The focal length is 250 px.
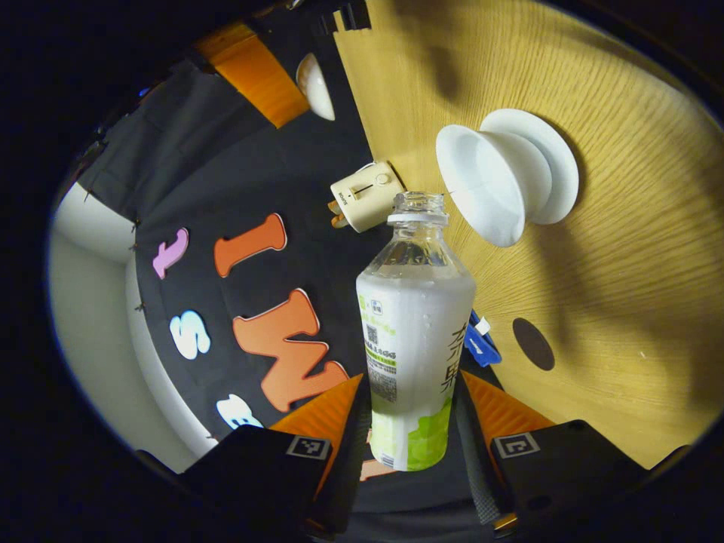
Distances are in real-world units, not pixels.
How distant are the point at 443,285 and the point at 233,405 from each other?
958mm

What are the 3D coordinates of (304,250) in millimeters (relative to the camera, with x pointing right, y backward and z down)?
(-168, -679, -67)

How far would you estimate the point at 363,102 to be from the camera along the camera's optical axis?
383mm

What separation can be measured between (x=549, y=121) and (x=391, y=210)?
0.47 metres

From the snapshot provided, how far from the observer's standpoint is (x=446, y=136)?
0.11m

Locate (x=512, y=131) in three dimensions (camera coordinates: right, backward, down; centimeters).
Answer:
(8.0, -9.5, -9.3)

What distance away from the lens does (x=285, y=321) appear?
2.145 ft

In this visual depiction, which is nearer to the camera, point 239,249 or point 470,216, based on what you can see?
point 470,216

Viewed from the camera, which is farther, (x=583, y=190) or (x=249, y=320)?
(x=249, y=320)

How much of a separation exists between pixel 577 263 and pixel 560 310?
0.07 metres

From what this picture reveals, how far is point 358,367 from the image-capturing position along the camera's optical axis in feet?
1.97

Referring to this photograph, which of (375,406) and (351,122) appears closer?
(375,406)

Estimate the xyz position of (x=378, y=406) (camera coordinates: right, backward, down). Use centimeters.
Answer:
(0.6, -11.1, 8.3)

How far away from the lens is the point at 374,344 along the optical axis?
0.334 ft

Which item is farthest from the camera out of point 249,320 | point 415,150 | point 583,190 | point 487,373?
point 249,320

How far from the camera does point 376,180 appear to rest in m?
0.49

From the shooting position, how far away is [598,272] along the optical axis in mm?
92

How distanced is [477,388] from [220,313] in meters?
0.81

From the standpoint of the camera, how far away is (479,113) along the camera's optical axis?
0.13 m

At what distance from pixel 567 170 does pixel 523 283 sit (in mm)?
163

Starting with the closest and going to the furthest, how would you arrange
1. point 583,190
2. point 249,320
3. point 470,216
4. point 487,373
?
point 583,190
point 470,216
point 487,373
point 249,320

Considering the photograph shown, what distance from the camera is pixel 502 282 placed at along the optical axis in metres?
0.26

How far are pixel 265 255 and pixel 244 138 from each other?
1.432ft
